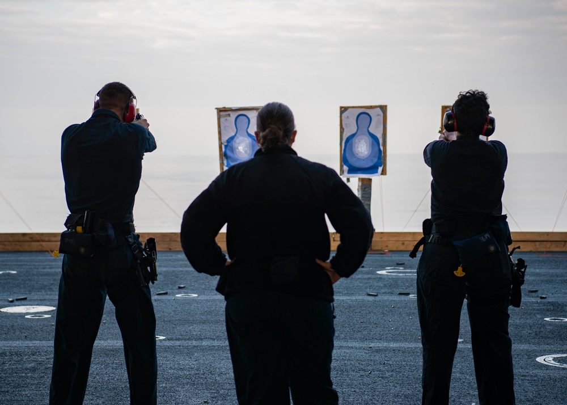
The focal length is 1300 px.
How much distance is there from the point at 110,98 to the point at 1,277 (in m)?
9.80

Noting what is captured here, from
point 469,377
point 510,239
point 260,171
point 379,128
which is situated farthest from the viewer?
point 379,128

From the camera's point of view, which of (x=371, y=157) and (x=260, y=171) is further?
(x=371, y=157)

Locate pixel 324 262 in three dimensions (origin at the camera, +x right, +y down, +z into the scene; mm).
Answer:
(147, 217, 4707)

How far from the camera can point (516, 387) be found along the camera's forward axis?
7332mm

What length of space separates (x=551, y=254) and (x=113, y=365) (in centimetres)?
1185

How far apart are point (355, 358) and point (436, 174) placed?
2756mm

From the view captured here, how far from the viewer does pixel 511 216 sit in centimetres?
2711

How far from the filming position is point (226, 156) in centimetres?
2170

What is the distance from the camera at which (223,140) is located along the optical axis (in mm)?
21594

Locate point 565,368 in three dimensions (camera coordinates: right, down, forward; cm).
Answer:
(176, 104, 809)

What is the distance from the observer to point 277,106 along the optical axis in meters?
4.79

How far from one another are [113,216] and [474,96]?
178cm

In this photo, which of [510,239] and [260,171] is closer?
[260,171]

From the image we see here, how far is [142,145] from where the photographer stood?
20.3ft

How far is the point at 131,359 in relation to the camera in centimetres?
595

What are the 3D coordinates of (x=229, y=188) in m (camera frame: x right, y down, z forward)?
(-0.19, -0.05, 4.64)

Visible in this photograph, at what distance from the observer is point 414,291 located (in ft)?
44.3

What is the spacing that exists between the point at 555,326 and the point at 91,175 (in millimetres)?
5484

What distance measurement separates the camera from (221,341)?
9516mm

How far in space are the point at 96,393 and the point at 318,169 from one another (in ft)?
10.1

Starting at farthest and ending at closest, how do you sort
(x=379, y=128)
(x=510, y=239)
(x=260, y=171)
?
1. (x=379, y=128)
2. (x=510, y=239)
3. (x=260, y=171)

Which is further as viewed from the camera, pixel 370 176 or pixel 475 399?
pixel 370 176
